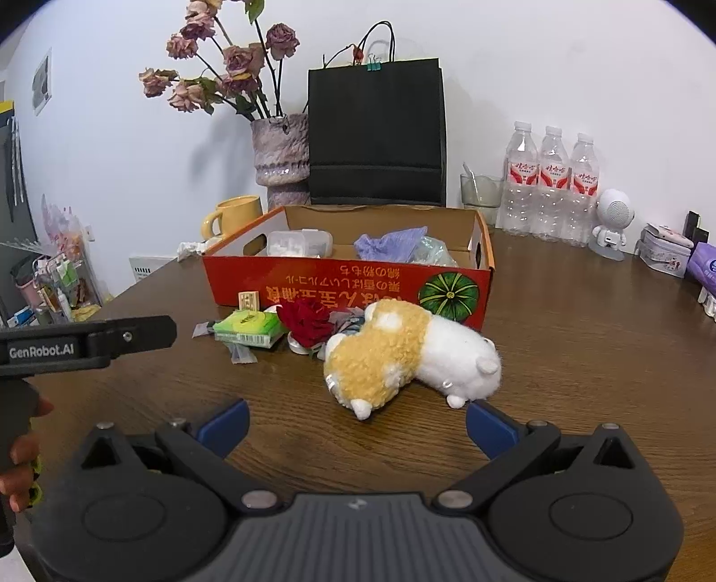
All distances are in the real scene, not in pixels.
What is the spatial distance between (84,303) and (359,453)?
2.042 metres

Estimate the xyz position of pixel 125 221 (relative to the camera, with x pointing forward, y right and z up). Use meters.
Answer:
(1.061, -0.947, 0.409)

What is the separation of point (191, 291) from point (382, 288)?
0.303 metres

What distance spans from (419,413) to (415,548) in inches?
8.20

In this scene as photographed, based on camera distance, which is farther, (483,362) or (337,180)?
(337,180)

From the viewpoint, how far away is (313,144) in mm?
565

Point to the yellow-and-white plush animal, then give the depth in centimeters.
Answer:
[410,356], 24.3 centimeters

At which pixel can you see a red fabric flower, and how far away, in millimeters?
(309, 325), 292 millimeters

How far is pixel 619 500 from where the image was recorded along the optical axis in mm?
44

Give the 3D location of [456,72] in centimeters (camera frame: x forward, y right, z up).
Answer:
(49.1, 18.7, 48.4)

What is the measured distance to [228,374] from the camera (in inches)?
11.51

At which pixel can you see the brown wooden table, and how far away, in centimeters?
(582, 358), 28.0 centimeters

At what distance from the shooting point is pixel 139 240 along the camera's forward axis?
1.084 metres

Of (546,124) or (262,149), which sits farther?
(262,149)

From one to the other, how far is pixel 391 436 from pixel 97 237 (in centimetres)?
168.7

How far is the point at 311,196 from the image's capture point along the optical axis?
0.622 meters

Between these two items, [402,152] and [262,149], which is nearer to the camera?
[402,152]

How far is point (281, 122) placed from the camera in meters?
0.557

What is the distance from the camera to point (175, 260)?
1.903 feet

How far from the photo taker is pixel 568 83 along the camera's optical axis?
41.3 centimetres
